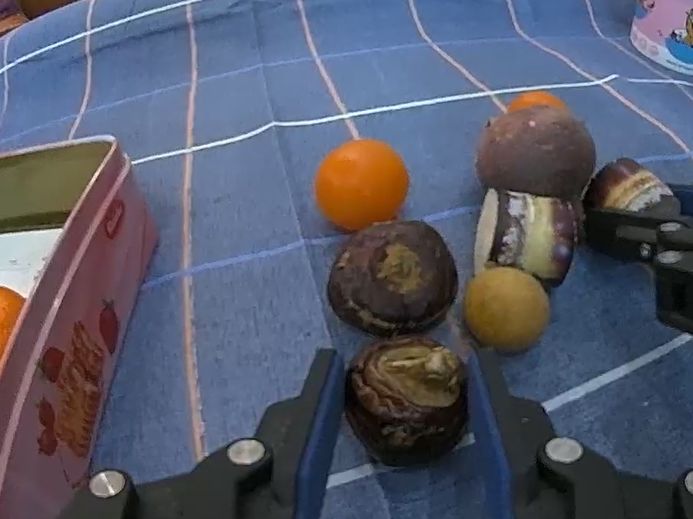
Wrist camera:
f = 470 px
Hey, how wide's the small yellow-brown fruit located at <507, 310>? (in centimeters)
2.7
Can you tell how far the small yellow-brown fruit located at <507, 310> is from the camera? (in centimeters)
13.7
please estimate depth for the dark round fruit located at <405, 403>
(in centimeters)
11.4
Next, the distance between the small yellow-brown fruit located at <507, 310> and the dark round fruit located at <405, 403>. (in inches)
1.7
